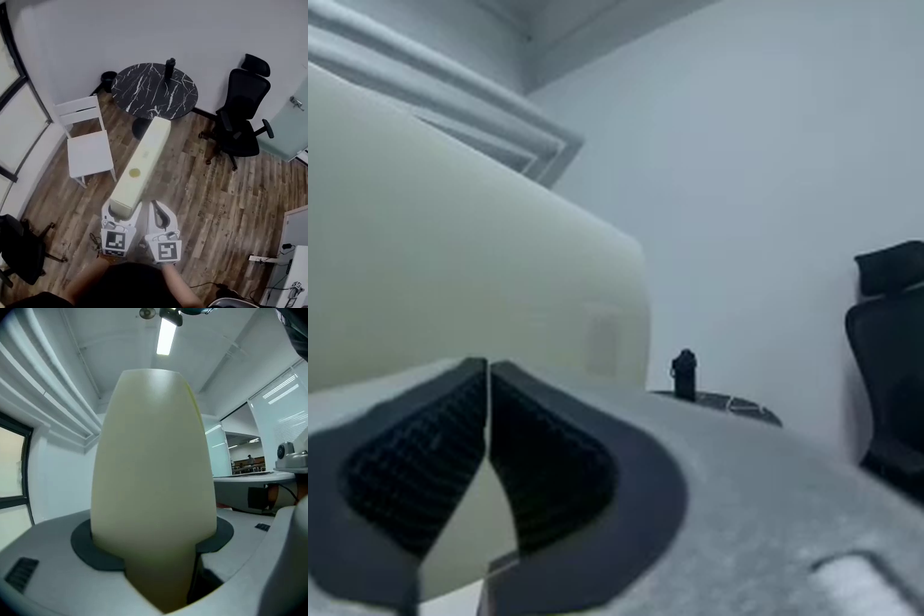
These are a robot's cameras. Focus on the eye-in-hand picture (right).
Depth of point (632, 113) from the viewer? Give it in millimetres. 1758 millimetres
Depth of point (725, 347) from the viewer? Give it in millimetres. 1693 millimetres
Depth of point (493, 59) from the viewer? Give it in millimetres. 1770 millimetres
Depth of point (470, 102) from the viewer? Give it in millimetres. 1286 millimetres
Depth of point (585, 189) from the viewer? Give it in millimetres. 1934 millimetres
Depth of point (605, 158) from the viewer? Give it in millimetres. 1863 millimetres
